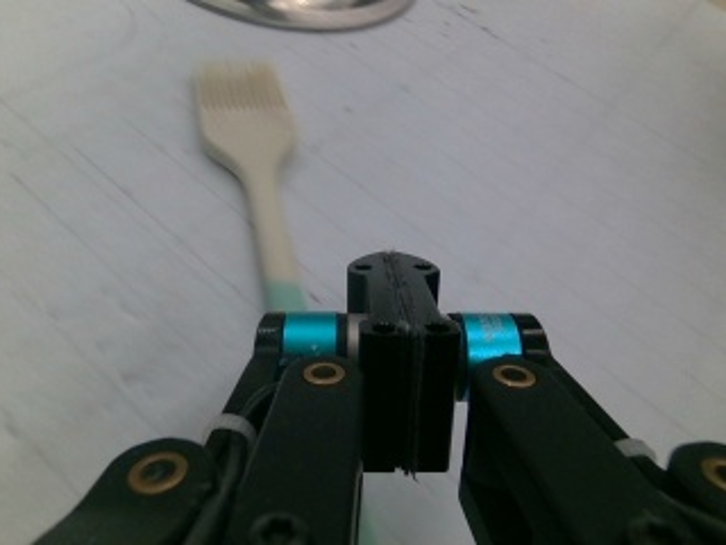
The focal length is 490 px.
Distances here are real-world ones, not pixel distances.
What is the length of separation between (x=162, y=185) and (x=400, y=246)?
77 mm

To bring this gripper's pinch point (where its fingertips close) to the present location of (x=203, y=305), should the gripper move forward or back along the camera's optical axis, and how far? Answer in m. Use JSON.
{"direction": "forward", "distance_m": 0.018}

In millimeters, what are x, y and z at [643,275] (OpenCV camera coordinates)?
(99, 1, 179)

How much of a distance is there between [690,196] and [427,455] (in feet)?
0.652

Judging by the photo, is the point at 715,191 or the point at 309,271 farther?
the point at 715,191

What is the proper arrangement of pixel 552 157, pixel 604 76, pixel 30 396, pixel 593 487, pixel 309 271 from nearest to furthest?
pixel 593 487 < pixel 30 396 < pixel 309 271 < pixel 552 157 < pixel 604 76

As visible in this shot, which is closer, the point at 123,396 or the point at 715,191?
the point at 123,396

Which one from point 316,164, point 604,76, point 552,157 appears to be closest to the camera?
point 316,164

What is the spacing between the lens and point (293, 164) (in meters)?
0.169

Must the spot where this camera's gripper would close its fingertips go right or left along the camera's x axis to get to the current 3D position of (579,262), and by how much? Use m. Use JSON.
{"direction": "right", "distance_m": 0.071}

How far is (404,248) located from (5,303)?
0.112 m

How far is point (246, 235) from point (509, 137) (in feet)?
0.395

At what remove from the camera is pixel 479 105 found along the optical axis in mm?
213

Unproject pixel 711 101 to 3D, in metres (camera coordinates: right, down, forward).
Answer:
(0.182, -0.090, 0.265)

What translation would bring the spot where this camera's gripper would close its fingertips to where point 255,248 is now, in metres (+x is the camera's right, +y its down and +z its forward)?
(-0.037, -0.014, 0.032)

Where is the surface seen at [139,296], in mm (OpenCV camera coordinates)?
(-60, 6, 129)

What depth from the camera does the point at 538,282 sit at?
0.542 ft

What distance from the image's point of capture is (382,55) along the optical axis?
0.713 ft

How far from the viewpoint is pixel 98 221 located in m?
0.138

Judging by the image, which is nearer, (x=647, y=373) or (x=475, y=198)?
(x=647, y=373)

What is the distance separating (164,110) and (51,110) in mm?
36

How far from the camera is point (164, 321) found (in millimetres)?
127

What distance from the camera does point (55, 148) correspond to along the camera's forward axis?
0.148 meters

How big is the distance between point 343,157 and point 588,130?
4.68 inches

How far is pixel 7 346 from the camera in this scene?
0.373 feet

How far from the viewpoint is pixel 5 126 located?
149mm

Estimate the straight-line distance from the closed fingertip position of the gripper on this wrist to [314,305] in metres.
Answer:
0.032
